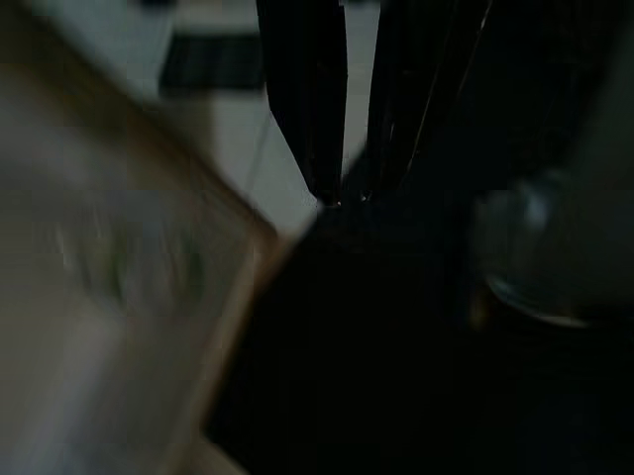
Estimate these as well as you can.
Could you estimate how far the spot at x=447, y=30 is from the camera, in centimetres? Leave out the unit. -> 6.2
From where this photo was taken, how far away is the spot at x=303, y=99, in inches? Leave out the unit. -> 2.9
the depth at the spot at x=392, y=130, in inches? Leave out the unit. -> 3.1
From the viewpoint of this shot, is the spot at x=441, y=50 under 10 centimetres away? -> yes
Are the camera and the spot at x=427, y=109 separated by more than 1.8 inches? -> yes
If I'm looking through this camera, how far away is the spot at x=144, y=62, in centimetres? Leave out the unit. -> 84.5
